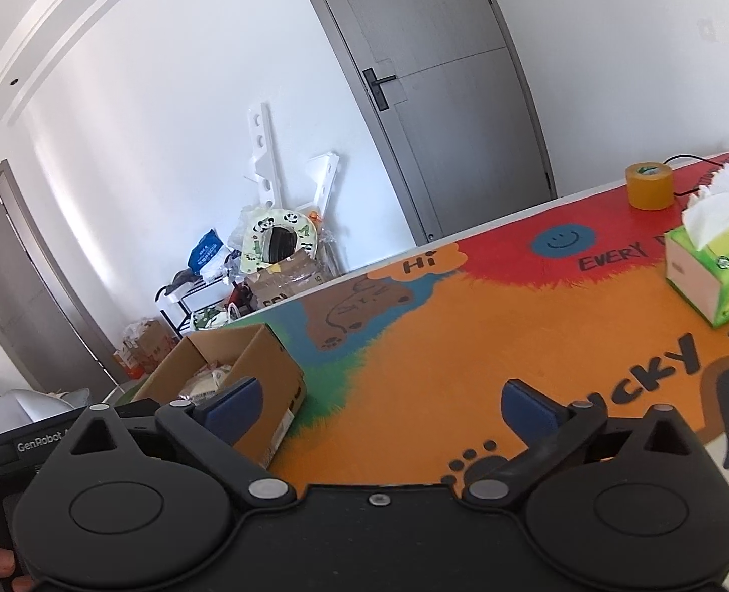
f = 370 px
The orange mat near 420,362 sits 1.3 ft from the camera.
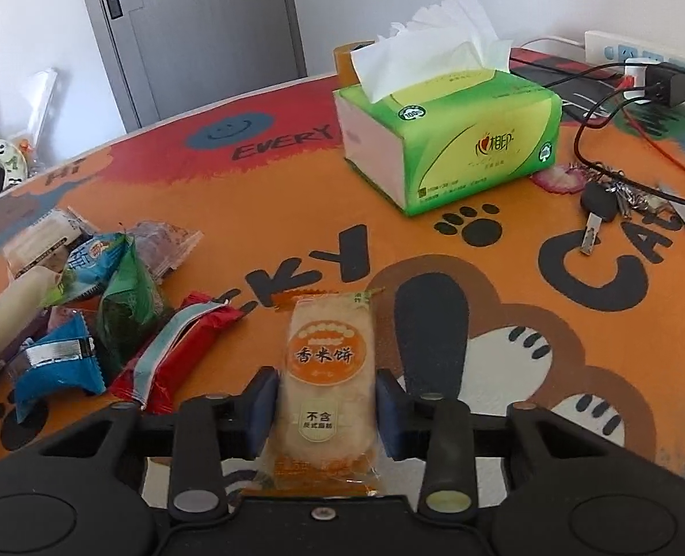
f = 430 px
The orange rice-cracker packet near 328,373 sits 0.4 ft from the camera.
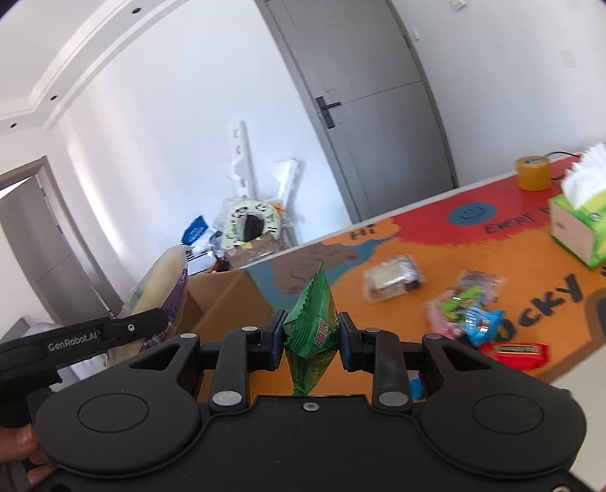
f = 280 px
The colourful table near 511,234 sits 1.2 ft from the camera.
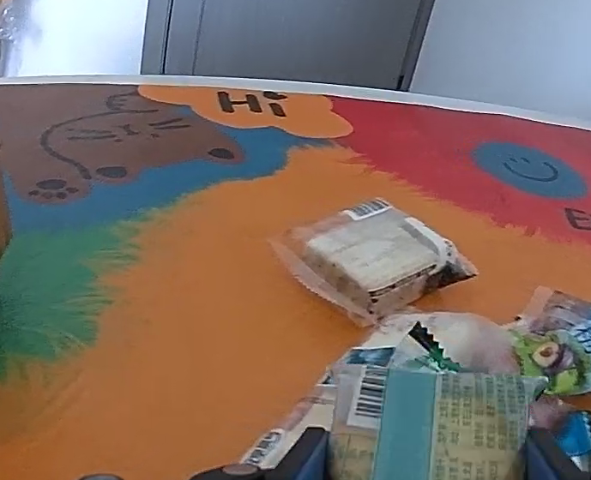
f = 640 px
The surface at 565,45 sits 4.2 ft from the camera.
